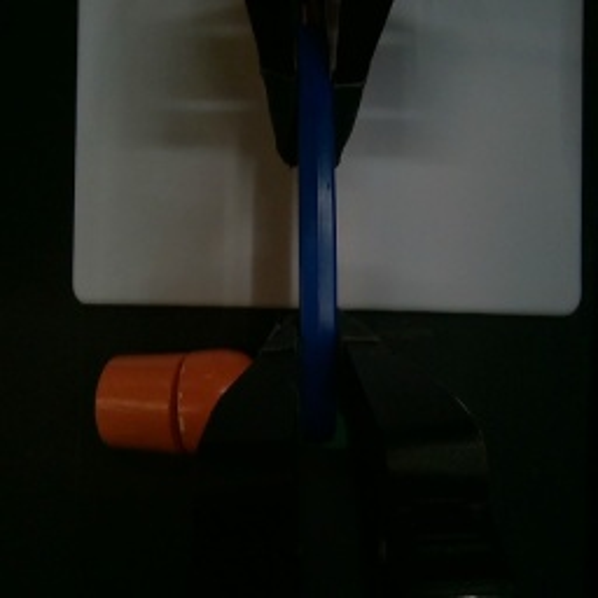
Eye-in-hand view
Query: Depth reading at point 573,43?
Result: The estimated depth of point 573,43 from the camera is 0.178 meters.
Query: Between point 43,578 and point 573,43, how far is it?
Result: Measured point to point, point 573,43 and point 43,578 are 0.315 meters apart.
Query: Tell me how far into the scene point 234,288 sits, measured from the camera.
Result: The distance between the lens and point 234,288 is 0.173 meters.
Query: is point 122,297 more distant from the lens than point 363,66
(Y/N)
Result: Y
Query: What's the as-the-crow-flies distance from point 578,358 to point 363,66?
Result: The distance of point 578,358 from point 363,66 is about 0.144 meters.
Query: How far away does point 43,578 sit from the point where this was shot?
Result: From the lens, point 43,578 is about 0.166 meters away.
